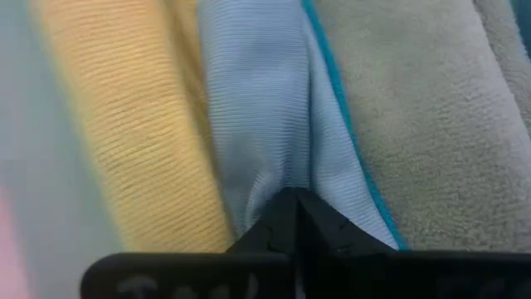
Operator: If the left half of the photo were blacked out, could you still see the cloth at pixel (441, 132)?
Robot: yes
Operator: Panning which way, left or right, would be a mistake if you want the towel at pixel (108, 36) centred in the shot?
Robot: right
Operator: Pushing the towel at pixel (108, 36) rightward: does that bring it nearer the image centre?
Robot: yes
